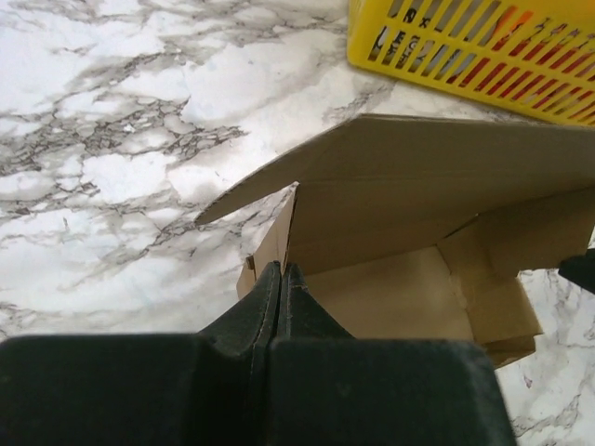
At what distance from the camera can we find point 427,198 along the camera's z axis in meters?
0.173

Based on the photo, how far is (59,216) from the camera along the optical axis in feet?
0.796

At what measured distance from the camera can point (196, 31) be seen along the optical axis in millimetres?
338

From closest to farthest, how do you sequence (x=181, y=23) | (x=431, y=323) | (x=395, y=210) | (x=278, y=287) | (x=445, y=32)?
(x=278, y=287), (x=395, y=210), (x=431, y=323), (x=445, y=32), (x=181, y=23)

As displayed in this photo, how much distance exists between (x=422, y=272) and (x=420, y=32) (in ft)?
0.681

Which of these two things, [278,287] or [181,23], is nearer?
[278,287]

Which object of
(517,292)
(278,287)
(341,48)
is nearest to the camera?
(278,287)

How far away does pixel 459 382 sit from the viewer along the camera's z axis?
3.1 centimetres

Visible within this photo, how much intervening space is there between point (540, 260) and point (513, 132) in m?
0.145

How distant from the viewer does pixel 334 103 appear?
34.5 centimetres

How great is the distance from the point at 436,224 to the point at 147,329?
0.658 ft

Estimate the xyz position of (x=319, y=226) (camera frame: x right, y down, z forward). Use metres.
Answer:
(0.010, -0.001, 0.182)

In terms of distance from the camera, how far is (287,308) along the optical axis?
0.096m

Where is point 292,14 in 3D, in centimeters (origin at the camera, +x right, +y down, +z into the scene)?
(-0.8, -22.5, 38.1)

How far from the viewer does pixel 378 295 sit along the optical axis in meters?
0.274

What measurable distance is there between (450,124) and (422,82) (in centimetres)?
30.8

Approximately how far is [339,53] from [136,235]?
0.272 meters

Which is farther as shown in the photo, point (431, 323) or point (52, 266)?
point (431, 323)

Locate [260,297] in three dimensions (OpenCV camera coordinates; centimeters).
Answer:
(-1.1, 2.0, 10.6)

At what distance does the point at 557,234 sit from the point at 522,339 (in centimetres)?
8.0

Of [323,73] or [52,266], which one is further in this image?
[323,73]

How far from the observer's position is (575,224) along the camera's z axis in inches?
7.77

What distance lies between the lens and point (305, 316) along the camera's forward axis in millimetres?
91
